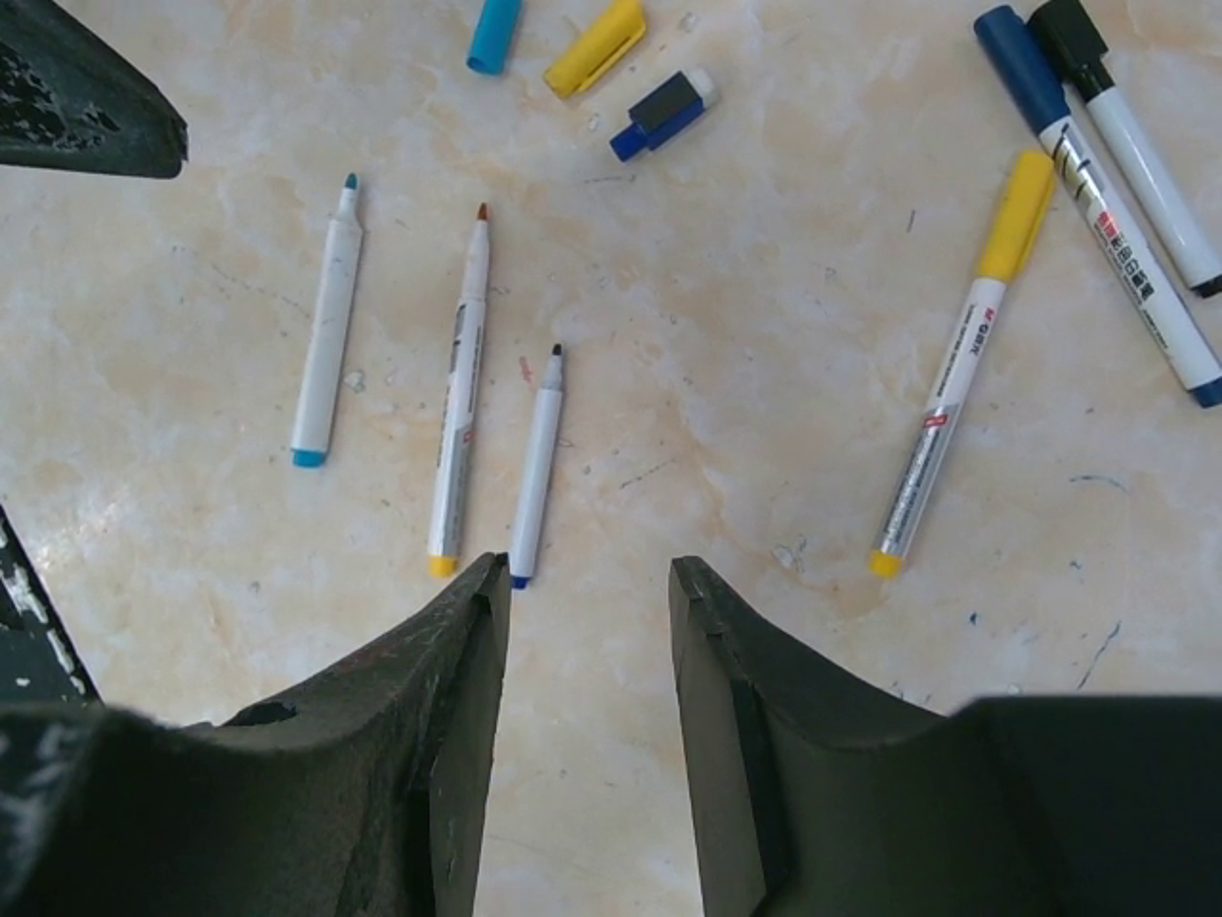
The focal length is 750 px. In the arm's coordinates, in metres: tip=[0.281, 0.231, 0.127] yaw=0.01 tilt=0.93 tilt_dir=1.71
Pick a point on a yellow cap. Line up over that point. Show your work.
Yellow cap: pixel (1028, 191)
Going straight down, the gripper lands at: (651, 538)
Gap right in the picture ~ 0.119 m
Gap up in the picture ~ 0.111 m
Picture right, in the arm's axes = (cos(yaw), sin(yaw)) = (cos(0.01), sin(0.01)) = (1.000, 0.010)
Picture up, in the arm's axes = (-sin(yaw), cos(yaw)) = (-0.010, 1.000)
Move = gap right * picture right + gap up * picture up = 0.119 * (1.000, 0.010) + 0.111 * (-0.010, 1.000) = (0.118, 0.112) m
New position = tip + move = (0.281, 0.231) + (0.118, 0.112) = (0.399, 0.343) m
Length of the move = sqrt(0.118**2 + 0.112**2) = 0.163 m
Lined up before moving (within 0.02 m)? 0.163 >= 0.02, so no
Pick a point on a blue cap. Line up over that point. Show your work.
Blue cap: pixel (1007, 42)
Going straight down, the gripper lands at: (651, 538)
Gap right in the picture ~ 0.114 m
Gap up in the picture ~ 0.159 m
Picture right, in the arm's axes = (cos(yaw), sin(yaw)) = (cos(0.01), sin(0.01)) = (1.000, 0.010)
Picture up, in the arm's axes = (-sin(yaw), cos(yaw)) = (-0.010, 1.000)
Move = gap right * picture right + gap up * picture up = 0.114 * (1.000, 0.010) + 0.159 * (-0.010, 1.000) = (0.112, 0.160) m
New position = tip + move = (0.281, 0.231) + (0.112, 0.160) = (0.393, 0.391) m
Length of the move = sqrt(0.112**2 + 0.160**2) = 0.195 m
Lined up before moving (within 0.02 m)? 0.195 >= 0.02, so no
